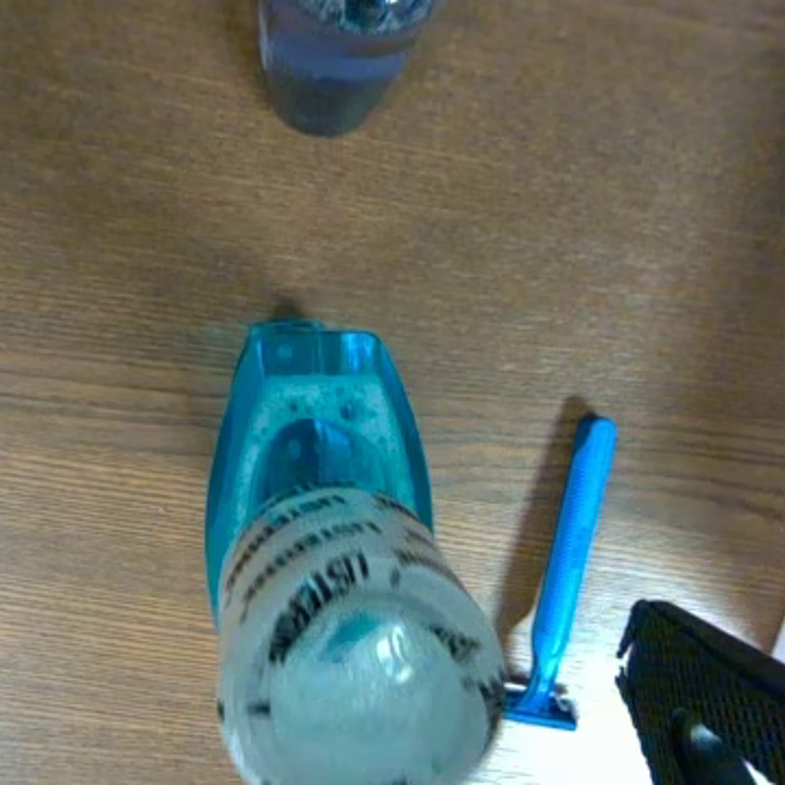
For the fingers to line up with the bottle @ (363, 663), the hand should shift 0.008m to the right.
